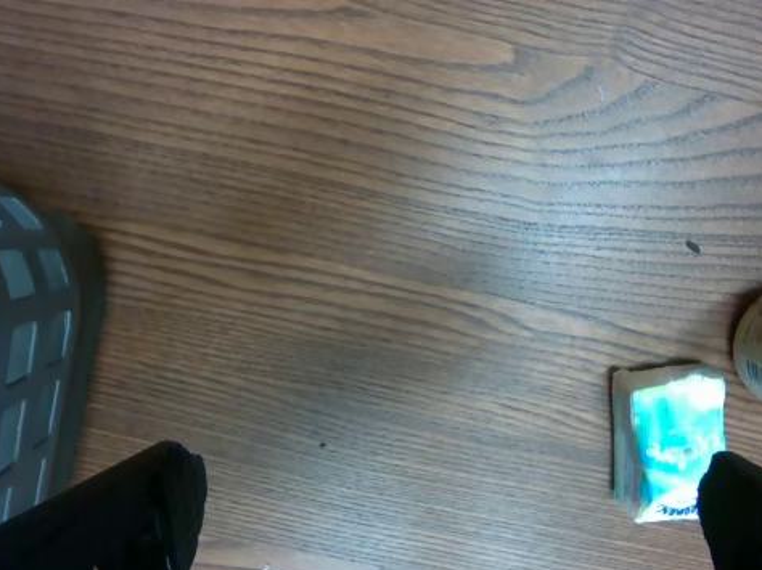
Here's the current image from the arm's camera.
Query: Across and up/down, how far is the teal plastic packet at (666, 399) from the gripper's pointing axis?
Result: right 10.4 cm, then down 8.4 cm
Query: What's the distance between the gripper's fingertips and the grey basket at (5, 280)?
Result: about 17.6 cm
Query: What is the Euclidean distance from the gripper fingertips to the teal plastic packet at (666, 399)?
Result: about 18.7 cm
